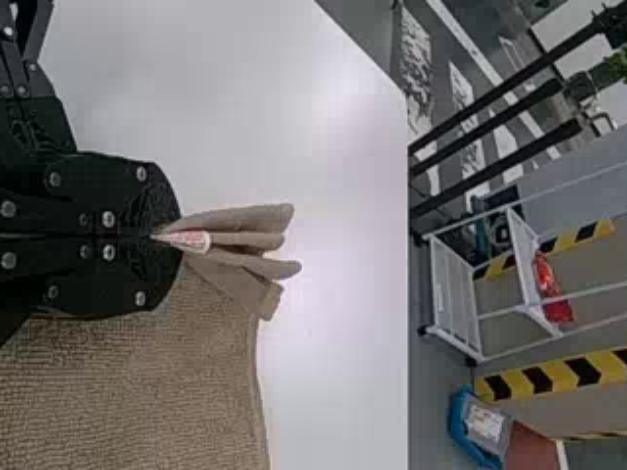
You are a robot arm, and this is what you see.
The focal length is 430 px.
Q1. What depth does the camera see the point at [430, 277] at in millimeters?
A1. 2116

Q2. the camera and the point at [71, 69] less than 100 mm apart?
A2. no

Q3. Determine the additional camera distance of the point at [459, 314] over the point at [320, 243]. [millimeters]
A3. 1609

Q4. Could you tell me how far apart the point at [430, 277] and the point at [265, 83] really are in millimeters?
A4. 1798

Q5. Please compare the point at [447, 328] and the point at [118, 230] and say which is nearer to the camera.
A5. point at [118, 230]

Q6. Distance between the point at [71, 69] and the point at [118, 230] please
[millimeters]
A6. 208

